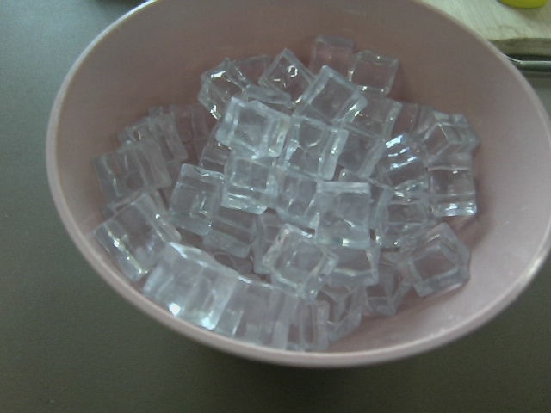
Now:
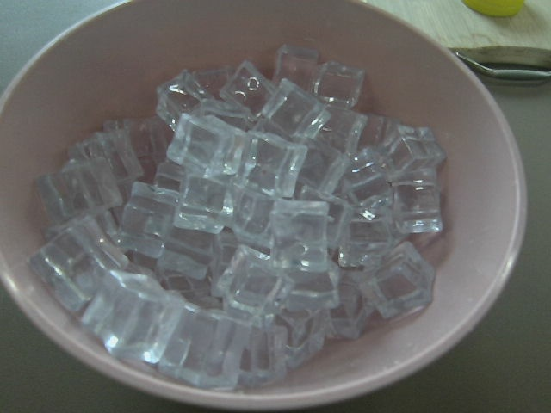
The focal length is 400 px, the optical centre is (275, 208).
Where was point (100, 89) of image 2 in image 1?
[147, 76]
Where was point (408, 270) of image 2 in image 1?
[445, 250]
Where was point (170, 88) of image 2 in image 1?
[213, 75]
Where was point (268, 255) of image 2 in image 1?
[310, 234]
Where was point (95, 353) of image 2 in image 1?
[166, 313]
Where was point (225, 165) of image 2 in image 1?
[269, 148]
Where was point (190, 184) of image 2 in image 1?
[237, 166]
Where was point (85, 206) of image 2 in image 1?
[139, 186]
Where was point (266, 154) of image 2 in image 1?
[309, 137]
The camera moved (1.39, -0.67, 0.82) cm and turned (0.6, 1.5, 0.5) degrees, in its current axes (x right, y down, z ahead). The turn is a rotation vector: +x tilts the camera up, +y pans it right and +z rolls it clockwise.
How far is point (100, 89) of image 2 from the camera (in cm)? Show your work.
Same point in image 1: (147, 76)
Lens distortion: small
With the camera's turn undone = (147, 76) rotated by (-0.6, -1.5, -0.5) degrees = (135, 81)
Shift in x = 135 - 100 = 35 px
Pixels from centre = 135 - 275 = -140 px
Depth = (focal length * move right - pixels from centre * move ahead) / shift = (400 * 1.39 - (-140) * 0.82) / 35 = (556 - (-114.8)) / 35 = 670.8 / 35 = 19.2 cm
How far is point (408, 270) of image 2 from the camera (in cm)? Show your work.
Same point in image 1: (445, 250)
Lens distortion: small
With the camera's turn undone = (445, 250) rotated by (-0.6, -1.5, -0.5) degrees = (433, 252)
Shift in x = 433 - 408 = 25 px
Pixels from centre = 433 - 275 = 158 px
Depth = (focal length * move right - pixels from centre * move ahead) / shift = (400 * 1.39 - 158 * 0.82) / 25 = (556 - 129.56) / 25 = 426.44 / 25 = 17.1 cm
